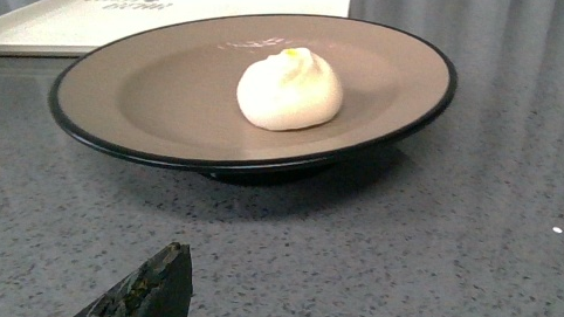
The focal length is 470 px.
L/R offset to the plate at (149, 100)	Left: 118 millimetres.
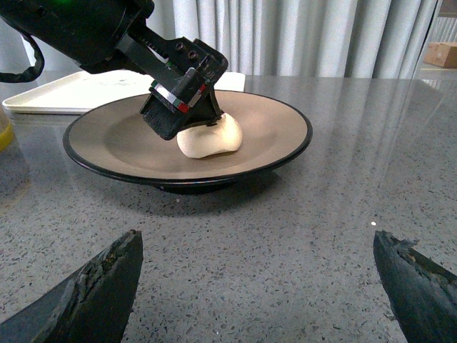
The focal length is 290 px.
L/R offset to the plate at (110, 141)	Left: 118 millimetres.
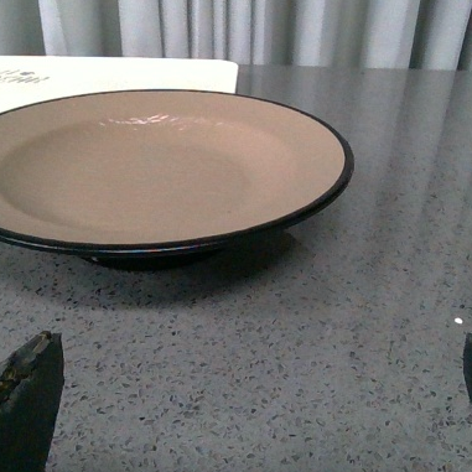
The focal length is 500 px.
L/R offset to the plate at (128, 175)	Left: 61 millimetres.
